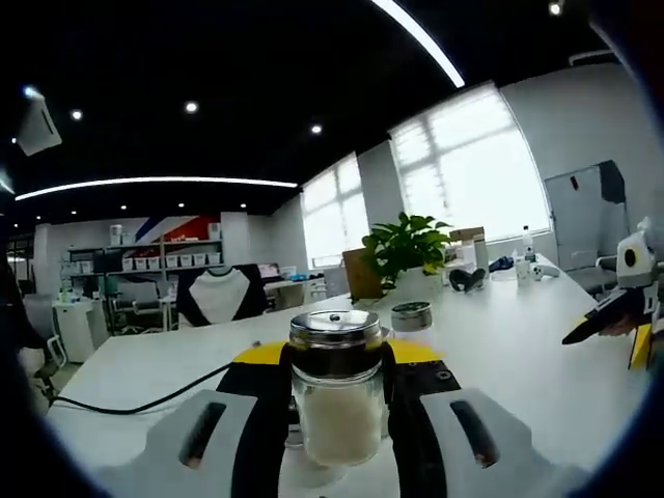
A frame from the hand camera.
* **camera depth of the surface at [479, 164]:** 1880 mm.
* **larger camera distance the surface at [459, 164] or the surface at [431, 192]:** The surface at [431, 192].
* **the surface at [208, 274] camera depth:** 948 mm.
